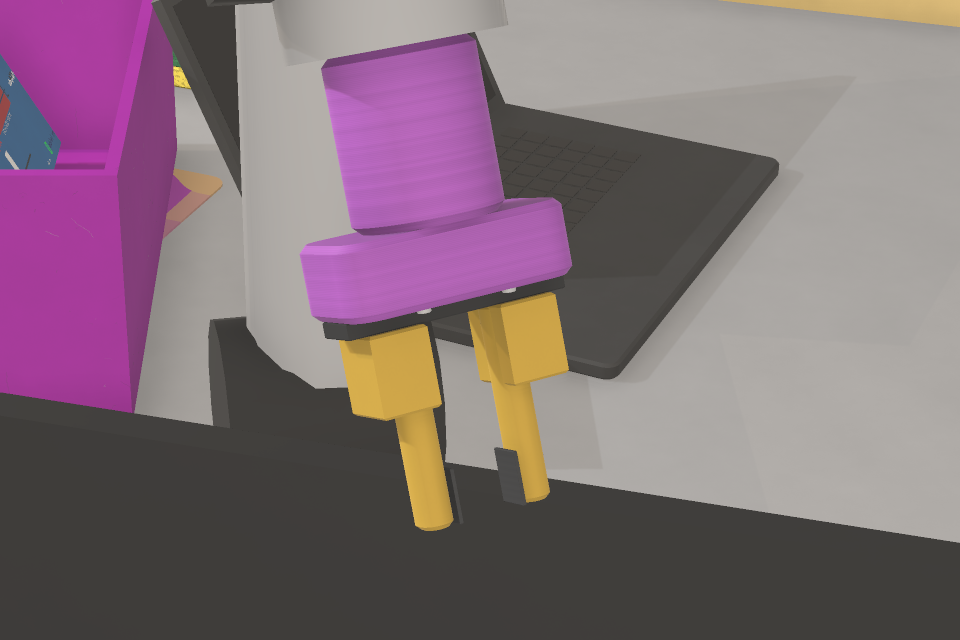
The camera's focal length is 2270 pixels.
From where the camera is, is pixel 689,141 the more distant one compared to pixel 618,483? Answer: yes
Camera distance of pixel 44,316 (m)? Answer in a sentence. Answer: The camera is 1.4 m from pixel 44,316.
Does the gap between the lens and pixel 27,73 exceed 0.8 m? Answer: yes
Relative to the camera, is pixel 223,639 nearer than pixel 845,196? Answer: yes
Let me check the distance from pixel 44,316 to pixel 27,73. (in m) Answer in a sentence. Answer: It comes to 0.4 m.
